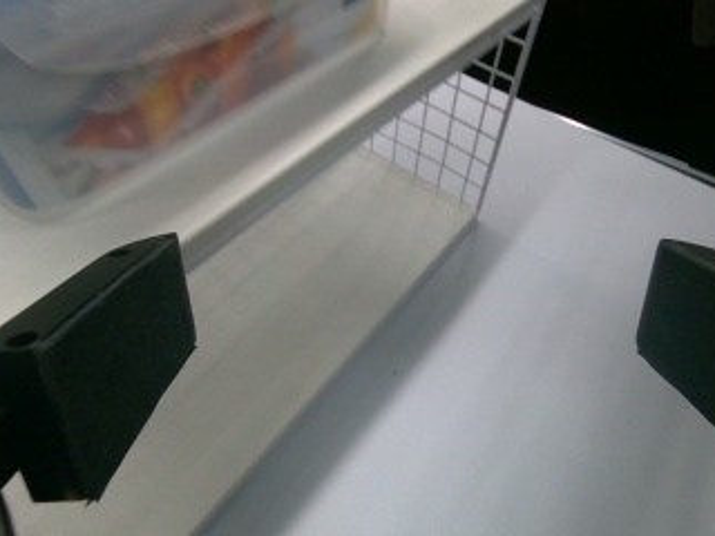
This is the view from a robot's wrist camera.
Question: Can you tell how far the spot at pixel (x=535, y=467) is from the camera?
Answer: About 306 mm.

Question: Can you tell how far the spot at pixel (x=416, y=510) is from the camera?
Answer: About 291 mm.

Question: Can you tell how far the spot at pixel (x=291, y=81) is from the camera?
Answer: About 198 mm.

Question: Can you tell how far the spot at pixel (x=240, y=320) is from the camera?
Answer: About 351 mm.

Question: Can you tell how far the spot at pixel (x=298, y=117) is from the camera?
Answer: About 190 mm.

Question: Can you tell how far the spot at pixel (x=244, y=485) is from the camera?
Answer: About 298 mm.

